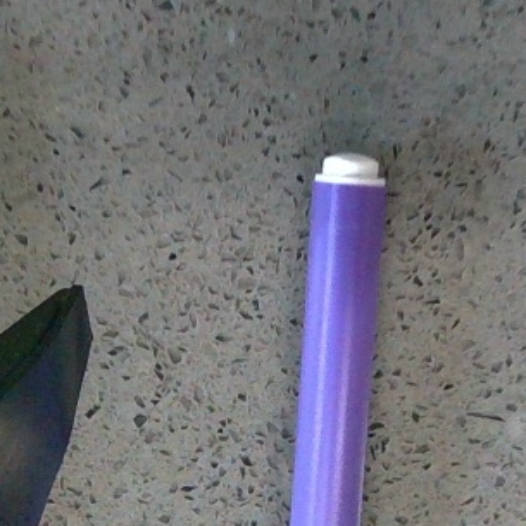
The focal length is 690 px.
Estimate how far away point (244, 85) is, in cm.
15.1
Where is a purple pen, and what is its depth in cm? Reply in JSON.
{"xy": [350, 192], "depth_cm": 14.0}
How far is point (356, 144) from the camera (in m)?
0.151
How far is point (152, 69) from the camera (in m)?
0.152
